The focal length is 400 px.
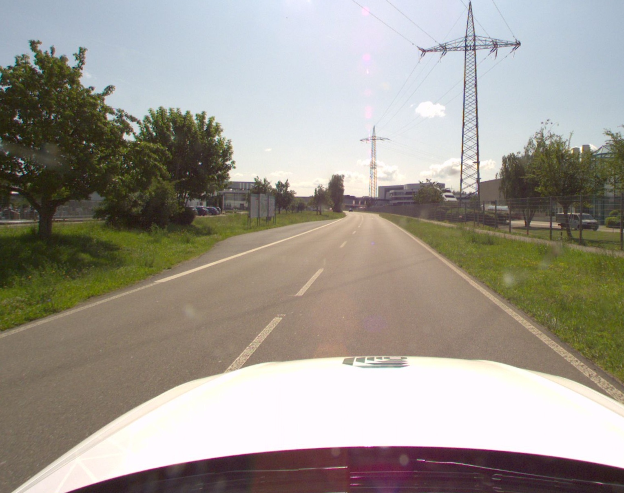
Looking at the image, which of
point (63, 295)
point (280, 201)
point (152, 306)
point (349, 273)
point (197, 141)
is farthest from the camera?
point (280, 201)

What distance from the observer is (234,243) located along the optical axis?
19183 mm

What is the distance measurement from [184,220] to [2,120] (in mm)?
14888

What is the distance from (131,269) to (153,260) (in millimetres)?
1059

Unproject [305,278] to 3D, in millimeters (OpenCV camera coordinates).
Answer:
(-84, 667, 8957)

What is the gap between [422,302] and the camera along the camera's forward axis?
634 cm

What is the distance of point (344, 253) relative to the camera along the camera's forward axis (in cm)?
1386

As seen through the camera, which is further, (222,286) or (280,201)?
(280,201)

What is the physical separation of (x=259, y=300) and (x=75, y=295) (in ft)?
10.8

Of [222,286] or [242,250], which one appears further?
[242,250]

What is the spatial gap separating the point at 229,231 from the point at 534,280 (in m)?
20.7

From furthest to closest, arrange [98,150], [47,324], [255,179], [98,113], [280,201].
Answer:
1. [280,201]
2. [255,179]
3. [98,150]
4. [98,113]
5. [47,324]

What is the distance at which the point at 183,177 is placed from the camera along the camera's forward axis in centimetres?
2455

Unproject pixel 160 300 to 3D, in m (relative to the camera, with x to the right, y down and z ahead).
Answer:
(-2.53, 0.88, 7.40)

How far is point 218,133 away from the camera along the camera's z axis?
25.4 metres

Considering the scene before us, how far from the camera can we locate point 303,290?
7.64m

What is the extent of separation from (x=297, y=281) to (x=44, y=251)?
756 centimetres

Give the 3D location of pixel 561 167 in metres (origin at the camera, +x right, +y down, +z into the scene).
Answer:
(12.72, -3.91, 18.22)

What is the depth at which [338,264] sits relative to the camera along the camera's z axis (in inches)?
437

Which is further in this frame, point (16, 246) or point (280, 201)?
point (280, 201)

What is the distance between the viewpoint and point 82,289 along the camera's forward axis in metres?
8.45

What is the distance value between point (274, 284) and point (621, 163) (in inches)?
620

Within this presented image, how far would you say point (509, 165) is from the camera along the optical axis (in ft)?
137
